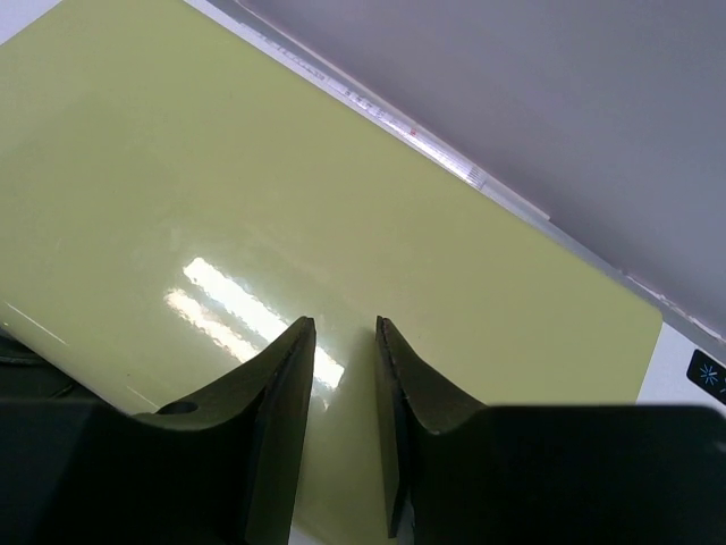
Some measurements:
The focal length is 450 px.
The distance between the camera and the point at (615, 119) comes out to 13.2 inches.
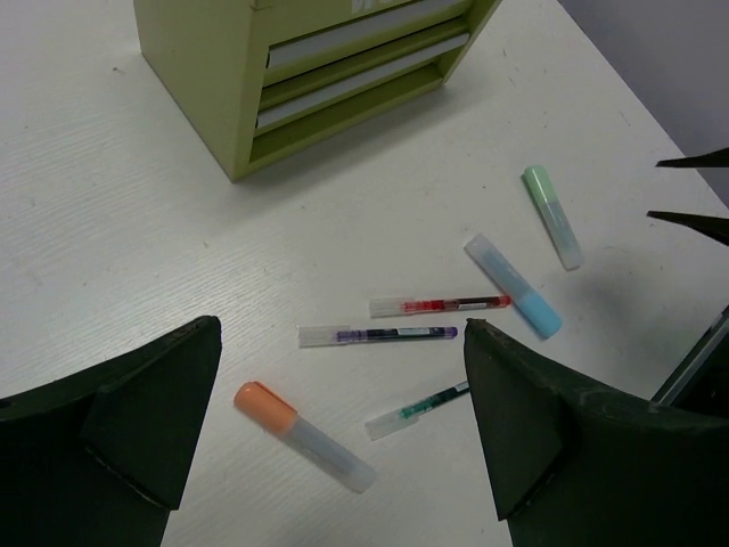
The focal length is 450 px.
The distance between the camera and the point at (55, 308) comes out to 12.2 inches.
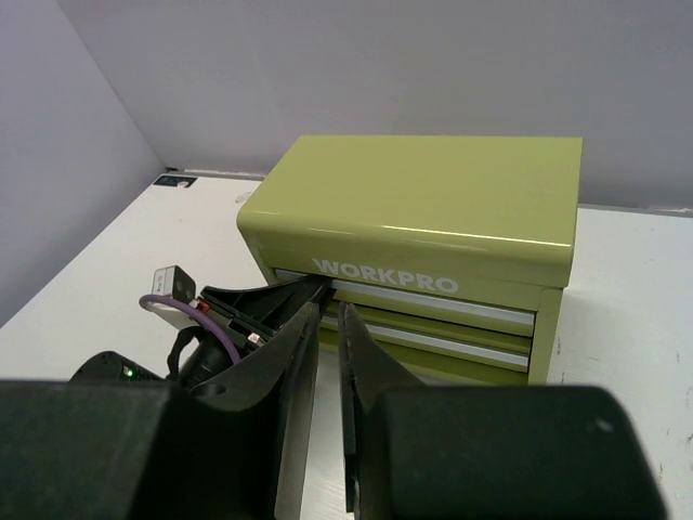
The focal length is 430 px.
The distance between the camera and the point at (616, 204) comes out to 23.2 inches.
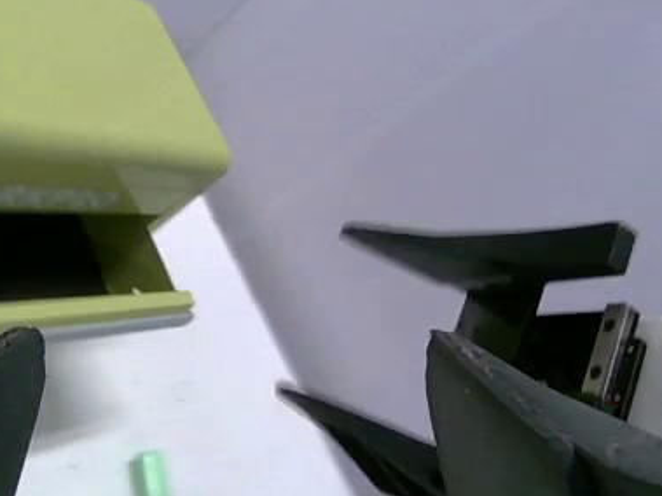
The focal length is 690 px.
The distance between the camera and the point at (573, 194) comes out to 27.2 inches.
